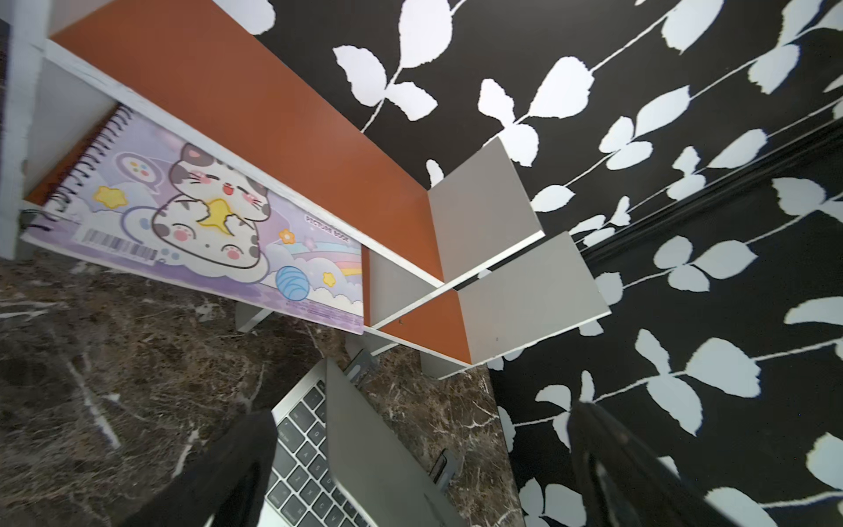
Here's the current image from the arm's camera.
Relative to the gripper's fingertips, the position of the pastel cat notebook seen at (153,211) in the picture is higher.
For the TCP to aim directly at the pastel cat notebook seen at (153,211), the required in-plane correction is 22 centimetres left and 1 centimetre up.
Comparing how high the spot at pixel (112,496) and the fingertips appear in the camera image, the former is lower.
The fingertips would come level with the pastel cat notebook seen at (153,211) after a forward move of 18 centimetres.
